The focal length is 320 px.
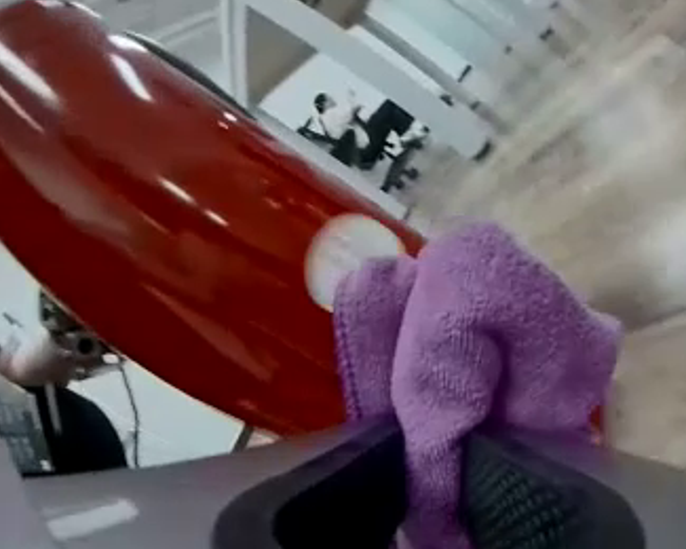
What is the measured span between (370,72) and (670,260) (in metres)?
0.694

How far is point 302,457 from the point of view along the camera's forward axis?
78 millimetres

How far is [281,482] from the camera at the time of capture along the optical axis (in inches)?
2.60

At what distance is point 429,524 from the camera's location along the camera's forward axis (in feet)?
0.312

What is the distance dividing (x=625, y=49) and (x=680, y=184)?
12.93 inches

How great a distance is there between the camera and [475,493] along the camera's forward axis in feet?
0.272

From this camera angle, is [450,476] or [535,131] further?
[535,131]

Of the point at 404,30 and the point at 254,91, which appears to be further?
the point at 404,30

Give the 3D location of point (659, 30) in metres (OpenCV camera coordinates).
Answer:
(0.375, -0.320, 0.208)

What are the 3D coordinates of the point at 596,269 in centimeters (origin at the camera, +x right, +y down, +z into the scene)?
(18.1, -0.2, 18.4)

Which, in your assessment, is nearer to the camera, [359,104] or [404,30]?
[359,104]

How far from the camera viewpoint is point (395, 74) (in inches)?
24.84

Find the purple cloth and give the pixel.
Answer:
(473, 341)

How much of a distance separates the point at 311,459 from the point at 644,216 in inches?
9.75

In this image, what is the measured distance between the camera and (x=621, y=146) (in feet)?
0.691

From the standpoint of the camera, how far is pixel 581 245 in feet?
0.692

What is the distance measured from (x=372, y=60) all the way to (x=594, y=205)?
606 mm

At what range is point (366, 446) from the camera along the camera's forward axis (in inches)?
3.35
